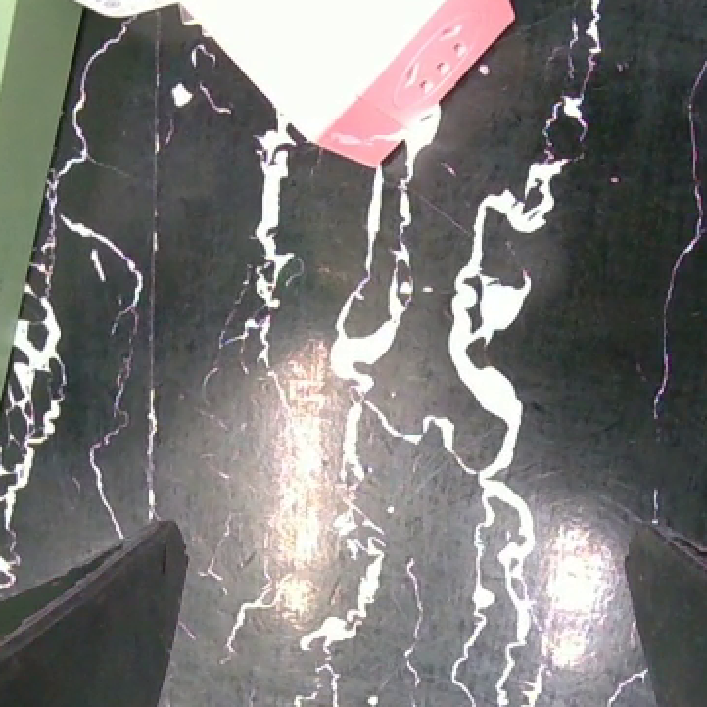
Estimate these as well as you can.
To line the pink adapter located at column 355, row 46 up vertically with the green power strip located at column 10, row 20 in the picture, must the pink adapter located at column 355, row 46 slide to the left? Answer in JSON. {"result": "yes"}
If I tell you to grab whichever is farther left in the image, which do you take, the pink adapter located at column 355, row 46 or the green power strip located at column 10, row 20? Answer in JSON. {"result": "the green power strip"}
